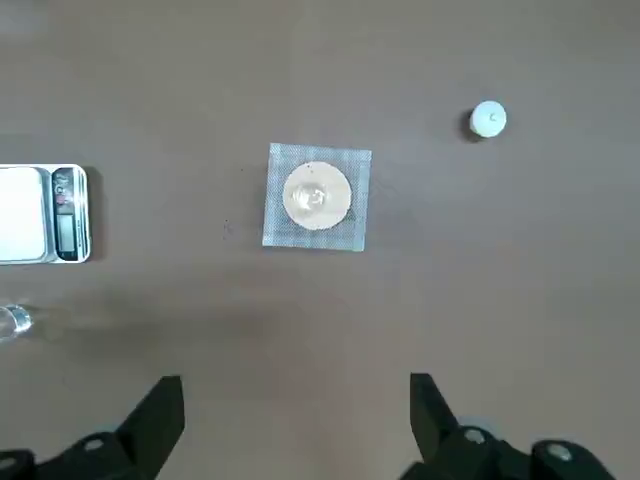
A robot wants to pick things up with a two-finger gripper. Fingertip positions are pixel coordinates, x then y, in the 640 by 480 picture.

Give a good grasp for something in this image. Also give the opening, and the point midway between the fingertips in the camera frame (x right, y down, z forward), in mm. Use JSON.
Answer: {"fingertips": [[470, 102], [491, 143]], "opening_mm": 71, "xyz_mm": [243, -181, 586]}

